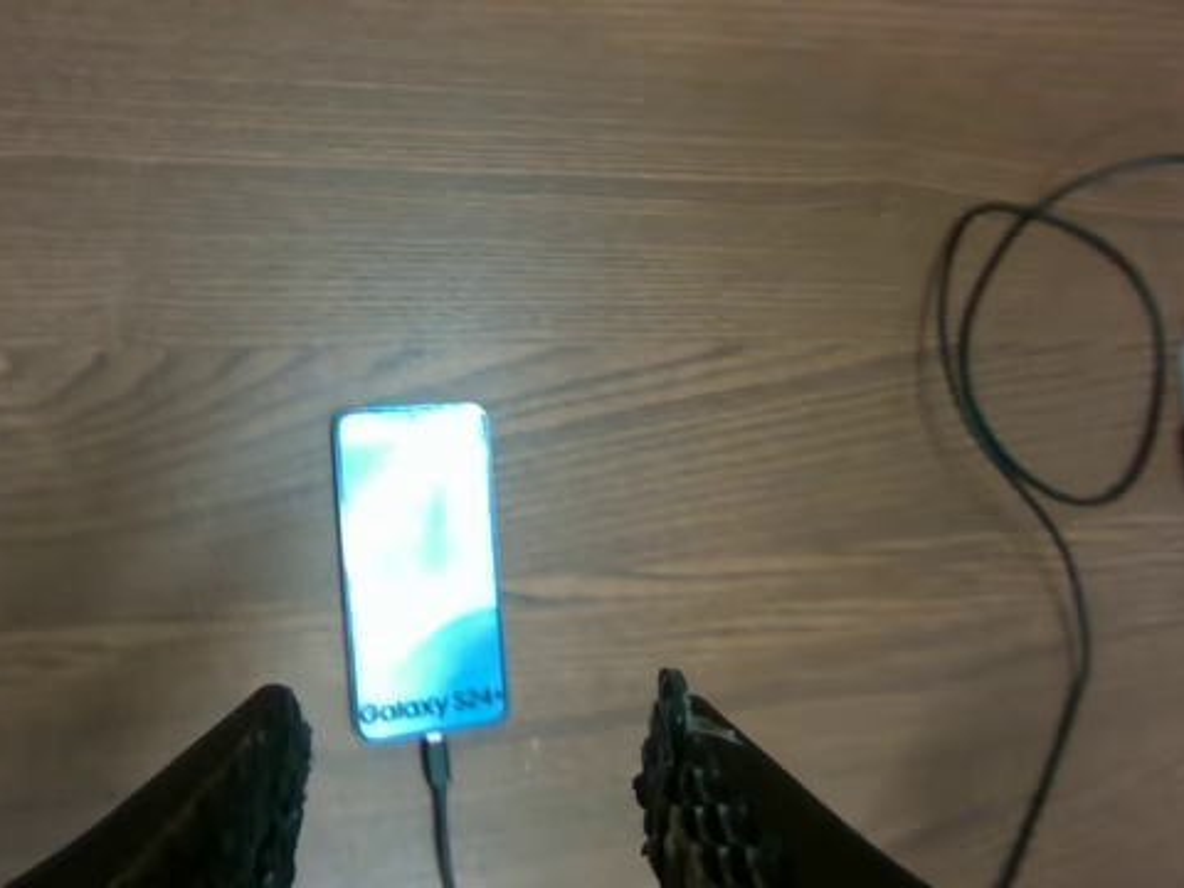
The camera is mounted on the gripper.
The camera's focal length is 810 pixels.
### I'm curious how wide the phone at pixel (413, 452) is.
7.5 cm

